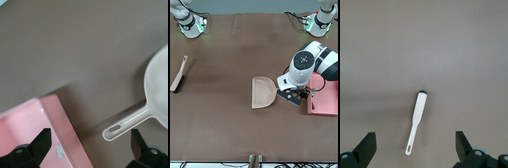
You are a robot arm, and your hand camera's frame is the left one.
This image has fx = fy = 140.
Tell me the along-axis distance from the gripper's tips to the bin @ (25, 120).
10.7 inches ahead.
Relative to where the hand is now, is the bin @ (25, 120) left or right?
Going by the photo, left.
